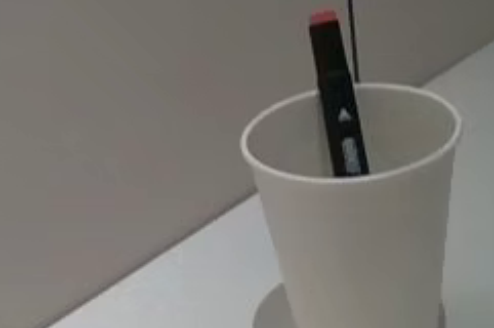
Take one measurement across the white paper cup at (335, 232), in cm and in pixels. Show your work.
Physical size ≈ 7.0 cm
Opposite edges: (271, 232), (445, 232)
Size in pixels = 445 - 271 = 174 px
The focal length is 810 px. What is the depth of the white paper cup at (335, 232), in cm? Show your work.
Depth = focal length * physical size / size in pixels = 810 * 7.0 / 174 = 32.6 cm
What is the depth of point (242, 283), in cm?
44.7
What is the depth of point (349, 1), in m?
0.543
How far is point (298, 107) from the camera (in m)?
0.360
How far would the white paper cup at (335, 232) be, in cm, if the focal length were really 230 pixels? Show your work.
Depth = focal length * physical size / size in pixels = 230 * 7.0 / 174 = 9.3 cm
